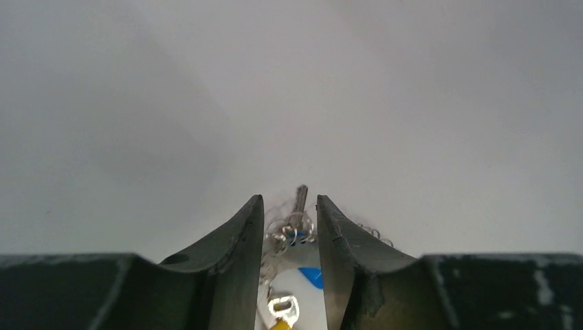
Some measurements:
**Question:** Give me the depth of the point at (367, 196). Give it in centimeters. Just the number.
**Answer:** 24.5

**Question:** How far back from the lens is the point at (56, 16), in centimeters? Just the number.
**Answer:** 21.8

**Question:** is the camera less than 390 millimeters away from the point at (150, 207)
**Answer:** yes

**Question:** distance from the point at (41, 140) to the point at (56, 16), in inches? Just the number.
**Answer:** 3.8

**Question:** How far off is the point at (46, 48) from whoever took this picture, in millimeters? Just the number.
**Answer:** 212

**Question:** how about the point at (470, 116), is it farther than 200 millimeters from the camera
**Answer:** yes

